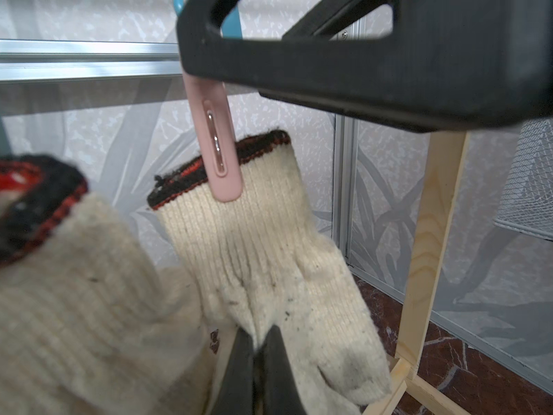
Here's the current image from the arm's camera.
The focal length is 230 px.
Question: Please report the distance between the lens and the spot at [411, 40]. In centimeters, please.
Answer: 4 centimeters.

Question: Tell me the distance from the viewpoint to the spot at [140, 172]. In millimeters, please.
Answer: 300 millimeters.

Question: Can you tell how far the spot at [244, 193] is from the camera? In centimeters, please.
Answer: 9 centimeters.

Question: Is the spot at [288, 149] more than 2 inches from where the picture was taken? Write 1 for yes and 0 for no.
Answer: 1

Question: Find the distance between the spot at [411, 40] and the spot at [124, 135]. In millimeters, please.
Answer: 325 millimeters.

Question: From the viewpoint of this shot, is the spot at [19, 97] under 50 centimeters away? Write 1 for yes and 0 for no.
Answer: 1

